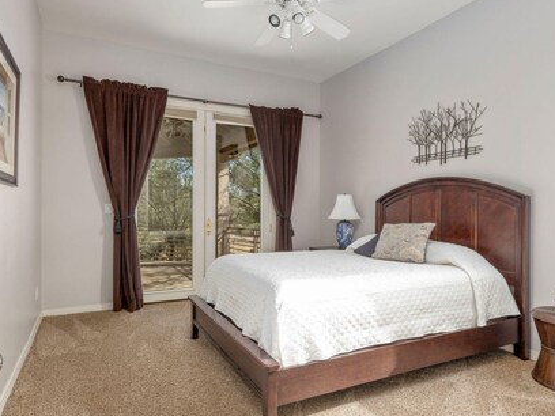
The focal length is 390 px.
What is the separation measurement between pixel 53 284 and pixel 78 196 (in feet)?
3.14

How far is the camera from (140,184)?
4304 millimetres

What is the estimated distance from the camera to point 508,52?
312cm

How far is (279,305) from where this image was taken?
6.88ft

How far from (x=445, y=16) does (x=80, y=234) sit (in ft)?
14.1

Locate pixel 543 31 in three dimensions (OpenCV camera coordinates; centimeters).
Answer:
(197, -131, 288)

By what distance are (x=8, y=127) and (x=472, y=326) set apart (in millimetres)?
3259

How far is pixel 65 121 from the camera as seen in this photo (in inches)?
162

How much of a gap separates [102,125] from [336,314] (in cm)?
332

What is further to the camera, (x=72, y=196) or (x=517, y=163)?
(x=72, y=196)

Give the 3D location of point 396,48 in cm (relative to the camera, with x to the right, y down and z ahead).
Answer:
(131, -175, 426)

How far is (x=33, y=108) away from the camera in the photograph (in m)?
3.40

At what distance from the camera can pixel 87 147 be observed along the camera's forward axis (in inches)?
166

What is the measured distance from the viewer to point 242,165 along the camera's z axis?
5146 millimetres

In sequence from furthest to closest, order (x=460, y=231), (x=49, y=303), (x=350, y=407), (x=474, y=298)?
(x=49, y=303)
(x=460, y=231)
(x=474, y=298)
(x=350, y=407)

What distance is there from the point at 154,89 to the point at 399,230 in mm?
3065

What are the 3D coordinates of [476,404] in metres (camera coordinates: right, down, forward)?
(1.15, 1.14, 2.22)

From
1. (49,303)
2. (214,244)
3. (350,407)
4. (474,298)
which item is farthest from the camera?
(214,244)

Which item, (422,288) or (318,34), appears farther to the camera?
(318,34)

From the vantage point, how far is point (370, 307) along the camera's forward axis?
7.59 feet

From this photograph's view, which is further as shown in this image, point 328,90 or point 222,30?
point 328,90

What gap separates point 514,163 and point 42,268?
4.49 meters

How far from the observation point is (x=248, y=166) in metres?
5.18
